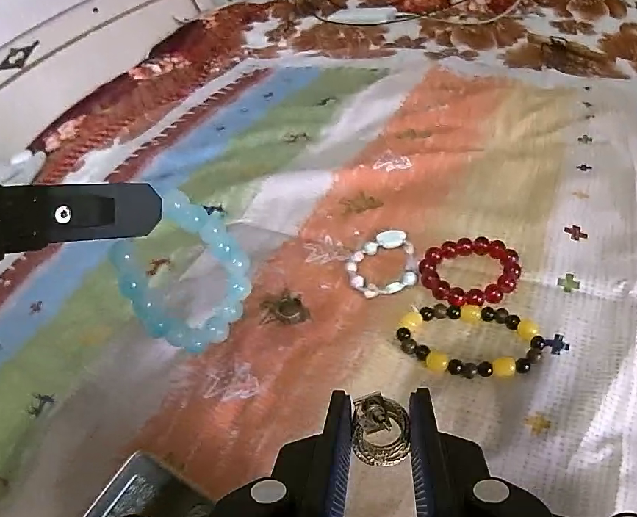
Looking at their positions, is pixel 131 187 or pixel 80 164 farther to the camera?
pixel 80 164

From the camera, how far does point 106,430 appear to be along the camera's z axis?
27.4 centimetres

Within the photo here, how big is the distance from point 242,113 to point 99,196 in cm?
54.4

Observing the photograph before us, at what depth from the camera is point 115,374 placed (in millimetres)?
312

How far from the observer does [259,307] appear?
0.339m

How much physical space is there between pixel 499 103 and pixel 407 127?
12.7cm

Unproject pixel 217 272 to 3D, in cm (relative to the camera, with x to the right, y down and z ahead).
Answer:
(-8.6, 1.1, 37.6)

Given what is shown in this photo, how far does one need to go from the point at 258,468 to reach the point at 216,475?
2.7 centimetres

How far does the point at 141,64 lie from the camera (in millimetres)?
967

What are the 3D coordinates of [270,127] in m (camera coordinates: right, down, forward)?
(-0.067, -0.172, 0.577)

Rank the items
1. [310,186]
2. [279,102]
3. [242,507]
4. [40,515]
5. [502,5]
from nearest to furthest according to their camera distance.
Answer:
[242,507], [40,515], [310,186], [279,102], [502,5]

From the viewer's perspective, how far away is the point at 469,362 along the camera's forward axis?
10.20 inches

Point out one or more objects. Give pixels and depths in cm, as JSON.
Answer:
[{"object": "small dark metal ornament", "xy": [382, 435], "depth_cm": 11.3}]

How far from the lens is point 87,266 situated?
434mm

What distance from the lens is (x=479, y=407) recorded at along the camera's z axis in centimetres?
23.9

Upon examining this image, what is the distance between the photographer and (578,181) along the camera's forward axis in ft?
1.220

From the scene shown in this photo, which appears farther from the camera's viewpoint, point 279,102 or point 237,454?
point 279,102

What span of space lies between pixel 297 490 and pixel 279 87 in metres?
0.694
